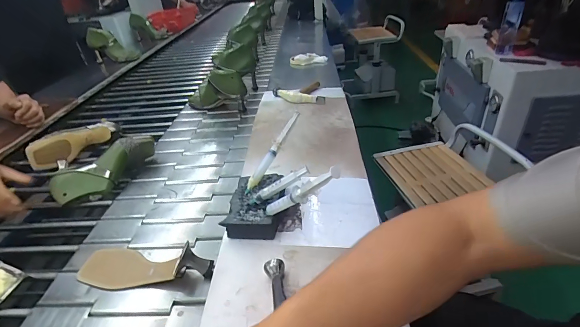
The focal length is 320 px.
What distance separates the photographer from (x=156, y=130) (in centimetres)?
101.7

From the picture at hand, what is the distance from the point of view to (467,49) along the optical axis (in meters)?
1.709

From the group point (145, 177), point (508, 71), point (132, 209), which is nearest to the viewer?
point (132, 209)

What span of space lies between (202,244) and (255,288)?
0.185 m

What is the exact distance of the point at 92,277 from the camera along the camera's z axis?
54.0cm

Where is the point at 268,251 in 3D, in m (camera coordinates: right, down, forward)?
(-0.032, 0.133, 0.487)

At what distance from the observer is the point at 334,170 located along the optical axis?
38.4 cm

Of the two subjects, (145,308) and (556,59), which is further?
(556,59)

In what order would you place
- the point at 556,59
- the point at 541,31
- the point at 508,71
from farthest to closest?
the point at 508,71, the point at 556,59, the point at 541,31

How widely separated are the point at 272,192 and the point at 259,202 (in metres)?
0.028

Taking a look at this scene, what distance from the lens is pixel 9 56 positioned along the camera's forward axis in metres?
1.737

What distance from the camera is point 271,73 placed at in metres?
1.305

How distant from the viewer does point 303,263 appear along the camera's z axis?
46.0 centimetres

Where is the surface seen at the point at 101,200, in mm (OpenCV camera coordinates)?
(-418, 81, 719)

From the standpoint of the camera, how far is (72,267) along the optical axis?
567 millimetres

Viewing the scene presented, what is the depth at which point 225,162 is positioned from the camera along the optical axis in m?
0.815

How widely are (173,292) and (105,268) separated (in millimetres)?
137

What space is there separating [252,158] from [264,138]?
2.87 inches

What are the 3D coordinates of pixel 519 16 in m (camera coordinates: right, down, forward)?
(0.922, -0.592, 1.289)

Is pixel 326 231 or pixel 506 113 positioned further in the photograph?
pixel 506 113

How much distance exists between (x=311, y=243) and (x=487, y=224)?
251 mm

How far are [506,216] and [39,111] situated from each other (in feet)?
3.888
